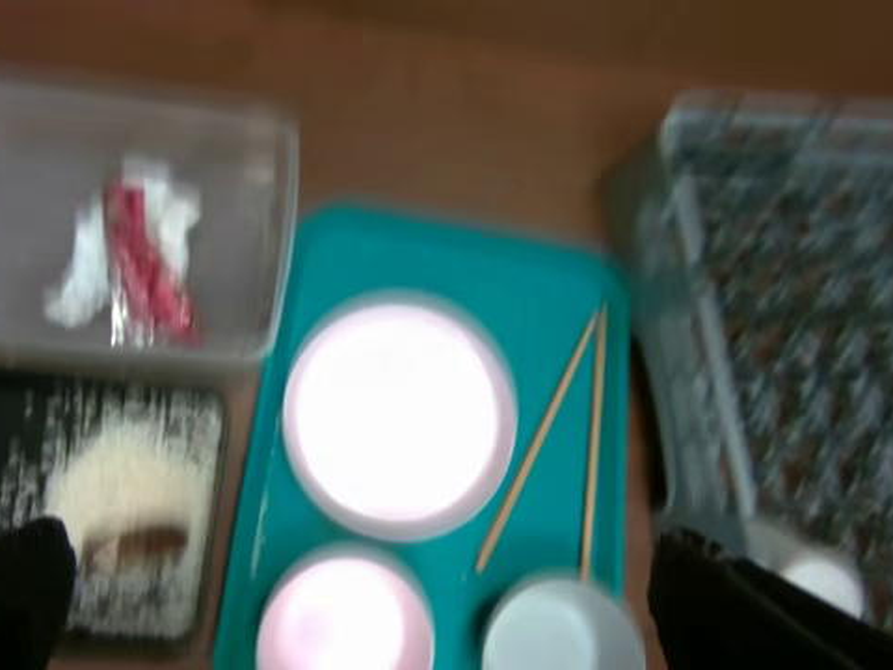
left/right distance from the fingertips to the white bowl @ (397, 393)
Right 2.6 cm
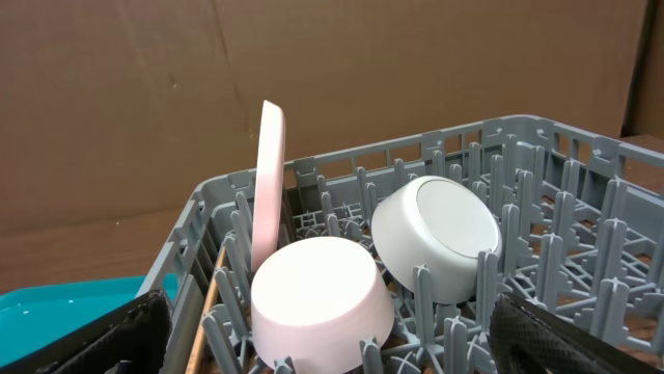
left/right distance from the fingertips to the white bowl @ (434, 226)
Right 8.2 cm
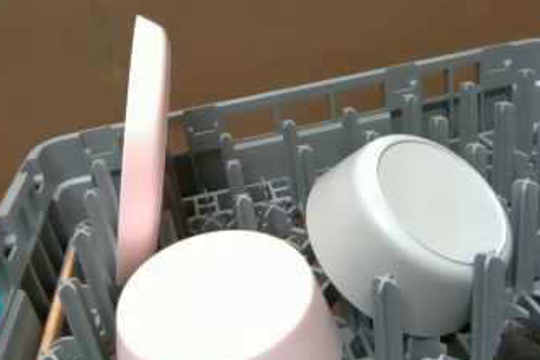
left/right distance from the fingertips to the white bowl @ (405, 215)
Right 8.2 cm
